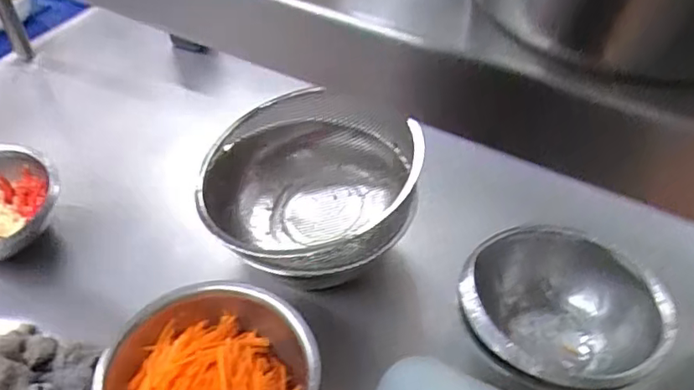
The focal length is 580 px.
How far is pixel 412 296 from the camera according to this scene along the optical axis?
60.3 centimetres

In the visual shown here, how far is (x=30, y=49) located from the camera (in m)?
0.889

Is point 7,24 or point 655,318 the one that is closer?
point 655,318

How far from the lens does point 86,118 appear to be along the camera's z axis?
3.077 feet

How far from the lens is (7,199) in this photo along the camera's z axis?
672 mm

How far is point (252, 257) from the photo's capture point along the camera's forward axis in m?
0.506

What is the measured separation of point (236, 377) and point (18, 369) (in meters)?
0.195

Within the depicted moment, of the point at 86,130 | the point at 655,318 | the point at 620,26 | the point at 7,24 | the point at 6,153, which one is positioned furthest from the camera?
the point at 86,130

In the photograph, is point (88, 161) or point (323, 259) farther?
point (88, 161)

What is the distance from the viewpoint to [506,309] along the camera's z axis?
584 mm

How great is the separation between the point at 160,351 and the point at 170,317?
33 mm

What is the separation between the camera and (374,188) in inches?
24.09

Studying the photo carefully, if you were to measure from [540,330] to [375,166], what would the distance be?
0.785ft

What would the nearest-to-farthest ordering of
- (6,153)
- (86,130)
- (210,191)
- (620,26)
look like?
(620,26) < (210,191) < (6,153) < (86,130)

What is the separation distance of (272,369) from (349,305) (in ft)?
0.415

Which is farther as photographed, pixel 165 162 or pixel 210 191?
pixel 165 162

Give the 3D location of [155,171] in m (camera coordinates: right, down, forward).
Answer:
(-0.327, -0.039, 0.987)

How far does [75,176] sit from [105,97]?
0.216 metres

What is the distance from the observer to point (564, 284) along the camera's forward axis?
1.873 ft

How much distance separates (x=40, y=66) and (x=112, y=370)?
0.618 metres

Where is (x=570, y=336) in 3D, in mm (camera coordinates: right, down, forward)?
(216, 137, 558)

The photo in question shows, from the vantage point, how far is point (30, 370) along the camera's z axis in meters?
0.506

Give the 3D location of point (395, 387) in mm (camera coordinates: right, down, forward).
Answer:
(42, 168, 504)
